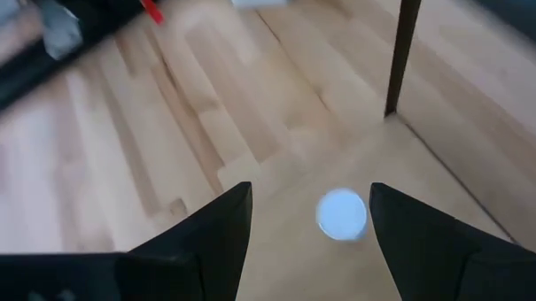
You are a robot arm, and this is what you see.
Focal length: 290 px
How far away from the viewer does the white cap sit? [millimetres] 149
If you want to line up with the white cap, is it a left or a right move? right
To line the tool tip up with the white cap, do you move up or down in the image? down
